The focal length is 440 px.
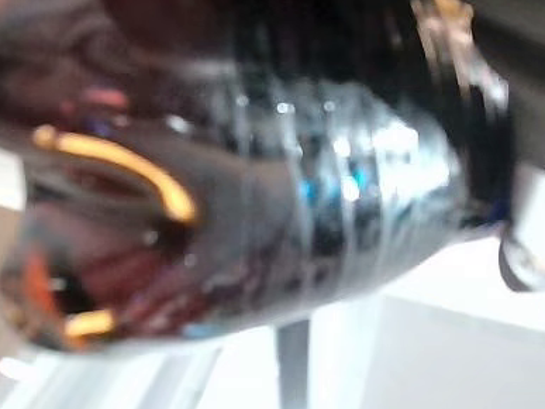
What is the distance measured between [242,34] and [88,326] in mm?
55

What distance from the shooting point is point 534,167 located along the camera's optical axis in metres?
0.074

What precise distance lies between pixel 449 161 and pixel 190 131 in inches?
1.78

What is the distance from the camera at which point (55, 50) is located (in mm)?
71

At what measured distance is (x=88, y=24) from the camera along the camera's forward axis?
6.9 cm

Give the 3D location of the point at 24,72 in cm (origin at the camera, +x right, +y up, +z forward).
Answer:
(-3.6, 2.0, 7.1)

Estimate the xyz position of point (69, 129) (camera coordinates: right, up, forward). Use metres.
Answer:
(-0.030, 0.012, 0.072)

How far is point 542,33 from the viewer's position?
0.054m

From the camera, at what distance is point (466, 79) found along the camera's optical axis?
0.244ft

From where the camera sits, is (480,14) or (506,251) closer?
(480,14)

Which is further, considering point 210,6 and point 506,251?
point 506,251

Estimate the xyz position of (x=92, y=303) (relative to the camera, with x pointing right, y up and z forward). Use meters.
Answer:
(-0.030, -0.017, 0.081)

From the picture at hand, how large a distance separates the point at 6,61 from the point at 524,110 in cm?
7.9

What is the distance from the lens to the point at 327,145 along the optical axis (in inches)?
2.72

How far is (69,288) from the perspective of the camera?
0.080 meters

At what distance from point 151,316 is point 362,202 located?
1.62 inches

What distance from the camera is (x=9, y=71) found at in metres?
0.070

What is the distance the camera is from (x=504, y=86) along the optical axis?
70 mm

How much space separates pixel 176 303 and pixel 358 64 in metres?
0.051
